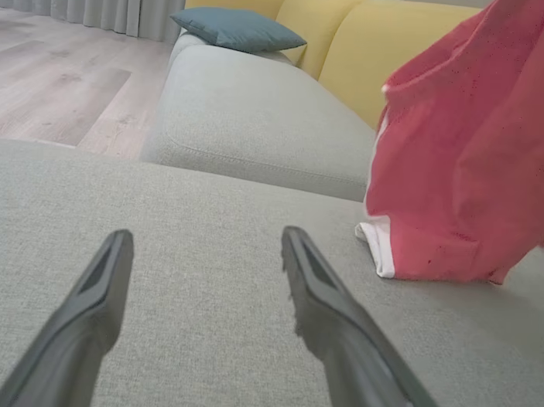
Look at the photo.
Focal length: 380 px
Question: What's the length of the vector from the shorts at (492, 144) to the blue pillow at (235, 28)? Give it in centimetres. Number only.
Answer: 151

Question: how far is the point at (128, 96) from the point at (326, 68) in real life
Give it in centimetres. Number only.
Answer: 95

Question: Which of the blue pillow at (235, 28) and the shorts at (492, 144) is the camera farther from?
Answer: blue pillow

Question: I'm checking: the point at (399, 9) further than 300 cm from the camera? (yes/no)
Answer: No.

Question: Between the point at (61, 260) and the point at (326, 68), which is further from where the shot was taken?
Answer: point at (326, 68)

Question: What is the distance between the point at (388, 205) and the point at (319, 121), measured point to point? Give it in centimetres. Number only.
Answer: 50

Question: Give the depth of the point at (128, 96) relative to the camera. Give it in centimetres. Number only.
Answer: 181

